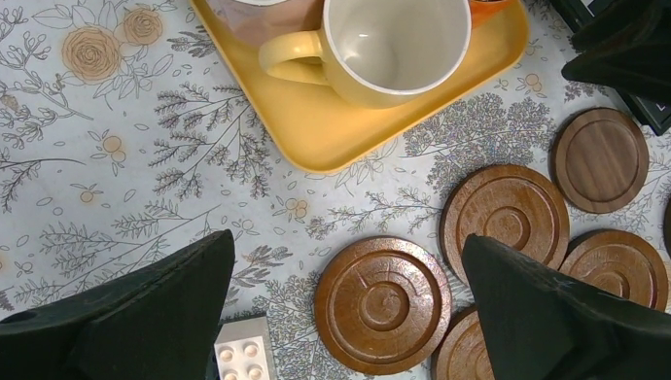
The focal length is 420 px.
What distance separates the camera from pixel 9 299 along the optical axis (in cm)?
30.9

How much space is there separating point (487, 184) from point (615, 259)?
0.441 ft

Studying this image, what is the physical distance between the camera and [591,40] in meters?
0.29

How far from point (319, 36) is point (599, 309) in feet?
0.63

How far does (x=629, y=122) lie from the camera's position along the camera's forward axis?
0.34m

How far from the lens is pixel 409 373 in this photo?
0.34 meters

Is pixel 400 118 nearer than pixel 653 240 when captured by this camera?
Yes

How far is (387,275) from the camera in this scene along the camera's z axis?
1.071 ft

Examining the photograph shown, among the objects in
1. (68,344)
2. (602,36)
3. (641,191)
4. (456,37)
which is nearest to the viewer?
(68,344)

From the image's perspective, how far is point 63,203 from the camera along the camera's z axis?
30.9cm

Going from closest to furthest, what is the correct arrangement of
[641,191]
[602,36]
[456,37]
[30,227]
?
[456,37] < [602,36] < [30,227] < [641,191]

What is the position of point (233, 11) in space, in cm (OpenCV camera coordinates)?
(-5.2, -9.2, 21.8)

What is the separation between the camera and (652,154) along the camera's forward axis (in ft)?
1.15

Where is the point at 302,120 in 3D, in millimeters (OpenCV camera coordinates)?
(-24, -52, 319)

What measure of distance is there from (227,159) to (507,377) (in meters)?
0.26

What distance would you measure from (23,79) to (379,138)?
25.8 centimetres

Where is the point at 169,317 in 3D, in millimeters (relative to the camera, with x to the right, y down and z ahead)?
(-40, 30, 101)

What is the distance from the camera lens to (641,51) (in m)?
0.23

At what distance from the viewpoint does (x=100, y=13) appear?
1.004 ft

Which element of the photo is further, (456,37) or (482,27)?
(482,27)

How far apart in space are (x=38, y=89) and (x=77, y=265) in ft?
0.42

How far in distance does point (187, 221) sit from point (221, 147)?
6.1cm
